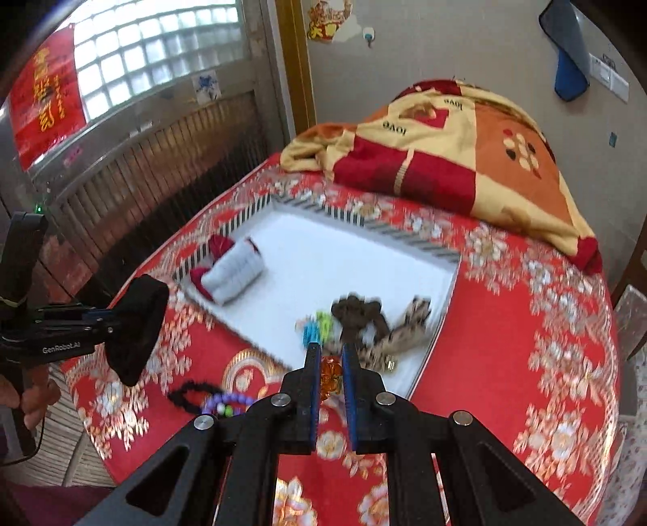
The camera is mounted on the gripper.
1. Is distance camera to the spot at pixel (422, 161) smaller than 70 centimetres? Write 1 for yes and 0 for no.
1
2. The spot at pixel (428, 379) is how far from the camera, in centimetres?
Depth: 23.1 centimetres.
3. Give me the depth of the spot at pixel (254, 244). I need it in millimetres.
377 millimetres, roughly.
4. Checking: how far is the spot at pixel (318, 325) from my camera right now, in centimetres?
26.4 centimetres from the camera.
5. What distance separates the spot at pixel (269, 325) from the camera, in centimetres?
28.6 centimetres, roughly.
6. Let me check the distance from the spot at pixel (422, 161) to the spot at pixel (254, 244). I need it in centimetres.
The distance is about 34.0 centimetres.
